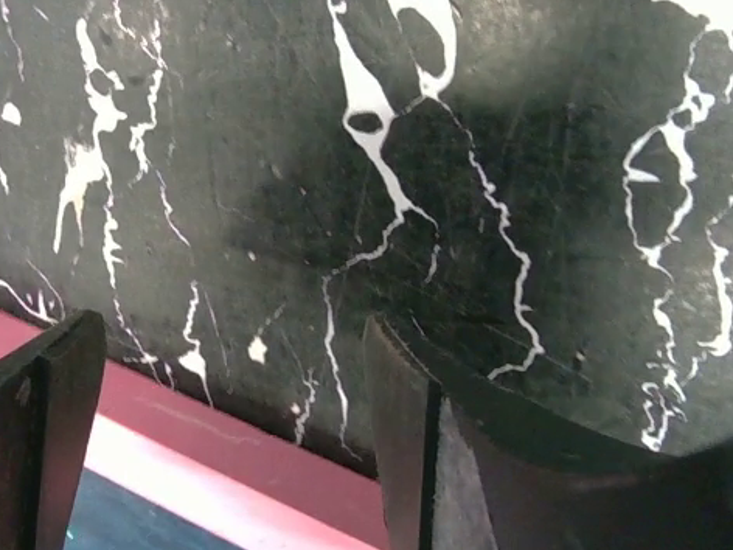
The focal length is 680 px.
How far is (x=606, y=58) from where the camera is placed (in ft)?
0.407

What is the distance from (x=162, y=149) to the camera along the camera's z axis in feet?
0.514

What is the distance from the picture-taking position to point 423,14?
5.08 inches

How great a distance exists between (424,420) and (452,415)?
0.039 ft

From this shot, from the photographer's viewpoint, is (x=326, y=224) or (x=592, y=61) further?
(x=326, y=224)

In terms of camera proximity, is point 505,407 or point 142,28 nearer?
point 505,407

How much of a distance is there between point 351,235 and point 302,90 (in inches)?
1.32

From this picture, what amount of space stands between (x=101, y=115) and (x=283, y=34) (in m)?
0.053

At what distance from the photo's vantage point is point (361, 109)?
0.458ft

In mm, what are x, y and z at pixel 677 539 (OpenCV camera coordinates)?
(21, 18, 50)

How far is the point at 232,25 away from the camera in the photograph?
140 millimetres

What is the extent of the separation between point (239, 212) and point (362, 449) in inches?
2.68

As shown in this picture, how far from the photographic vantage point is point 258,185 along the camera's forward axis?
0.502 ft

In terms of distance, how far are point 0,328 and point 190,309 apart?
0.065m

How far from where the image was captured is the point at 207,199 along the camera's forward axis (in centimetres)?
15.9

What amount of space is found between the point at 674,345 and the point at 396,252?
5.7cm

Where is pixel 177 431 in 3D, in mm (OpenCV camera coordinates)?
(-50, 42, 175)

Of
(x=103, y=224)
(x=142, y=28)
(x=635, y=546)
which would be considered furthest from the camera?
(x=103, y=224)

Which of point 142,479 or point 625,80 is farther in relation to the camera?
point 142,479

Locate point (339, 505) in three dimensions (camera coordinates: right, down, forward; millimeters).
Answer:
(-7, 56, 168)

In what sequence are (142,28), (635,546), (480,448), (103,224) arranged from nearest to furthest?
1. (635,546)
2. (480,448)
3. (142,28)
4. (103,224)

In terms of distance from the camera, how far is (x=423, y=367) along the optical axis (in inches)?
4.30

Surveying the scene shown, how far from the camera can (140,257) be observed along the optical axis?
171mm
